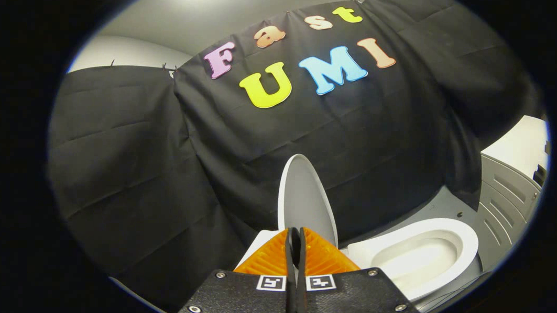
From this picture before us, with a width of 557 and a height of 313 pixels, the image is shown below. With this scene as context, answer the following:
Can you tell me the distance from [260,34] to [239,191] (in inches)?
49.11

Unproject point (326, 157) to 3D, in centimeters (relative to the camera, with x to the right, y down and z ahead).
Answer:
(26.9, 0.5, 94.7)

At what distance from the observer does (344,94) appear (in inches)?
35.24

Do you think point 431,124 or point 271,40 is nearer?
point 431,124

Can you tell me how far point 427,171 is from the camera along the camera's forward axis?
2.801ft

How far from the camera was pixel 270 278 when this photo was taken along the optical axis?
0.067m

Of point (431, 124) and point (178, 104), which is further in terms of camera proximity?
point (178, 104)

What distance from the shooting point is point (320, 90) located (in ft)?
3.001

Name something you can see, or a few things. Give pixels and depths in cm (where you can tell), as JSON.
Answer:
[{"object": "white ceramic toilet bowl", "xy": [421, 254]}, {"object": "white oval plastic toilet lid", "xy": [305, 199]}, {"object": "small square black-and-white marker", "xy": [271, 282], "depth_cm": 6.3}, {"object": "grey ribbed panel", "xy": [504, 199]}, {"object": "creased black cloth wall", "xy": [127, 172]}]

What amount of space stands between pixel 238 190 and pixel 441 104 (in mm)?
1463

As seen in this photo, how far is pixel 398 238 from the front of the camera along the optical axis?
0.386 metres

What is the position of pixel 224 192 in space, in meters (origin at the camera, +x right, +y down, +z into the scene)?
(-0.341, 0.250, 1.006)

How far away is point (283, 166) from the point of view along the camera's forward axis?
979 millimetres

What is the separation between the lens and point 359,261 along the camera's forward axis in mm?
379

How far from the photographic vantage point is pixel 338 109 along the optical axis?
0.910m

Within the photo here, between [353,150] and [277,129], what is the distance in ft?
1.511

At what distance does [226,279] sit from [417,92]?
129.7 cm
